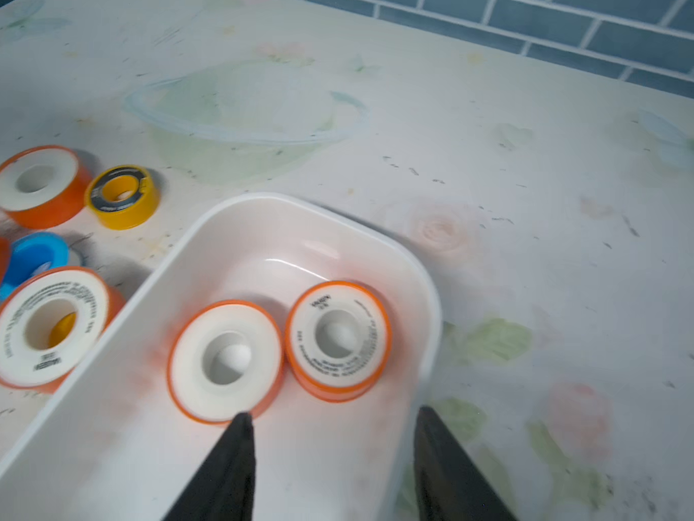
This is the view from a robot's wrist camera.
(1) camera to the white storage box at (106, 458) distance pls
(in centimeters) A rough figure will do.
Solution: roughly 21 cm
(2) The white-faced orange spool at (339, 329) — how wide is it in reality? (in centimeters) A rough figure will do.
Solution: roughly 7 cm
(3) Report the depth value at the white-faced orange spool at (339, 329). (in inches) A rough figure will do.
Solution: roughly 10 in
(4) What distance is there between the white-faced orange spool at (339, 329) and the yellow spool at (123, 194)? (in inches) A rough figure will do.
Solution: roughly 9 in
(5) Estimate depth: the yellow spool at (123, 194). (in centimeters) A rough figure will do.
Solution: roughly 32 cm
